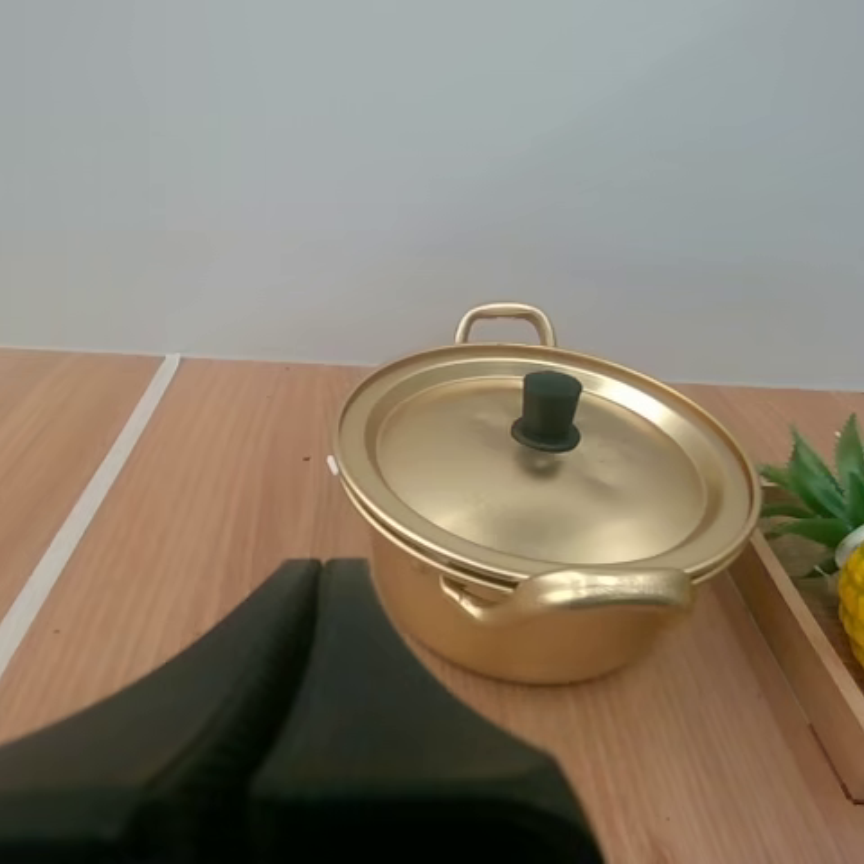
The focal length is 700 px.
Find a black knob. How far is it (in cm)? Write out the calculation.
Pixel: (549, 411)
Edge pixels: (545, 452), (548, 369)
Span in pixels = √((548 − 545)² + (452 − 369)²) = 83 px
True span ≈ 3.4 cm
Distance = focal length × true span / span in pixels = 700 × 3.4 / 83 = 28.7 cm
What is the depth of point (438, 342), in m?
0.485
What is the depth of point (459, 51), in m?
0.387
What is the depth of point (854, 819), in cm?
23.4
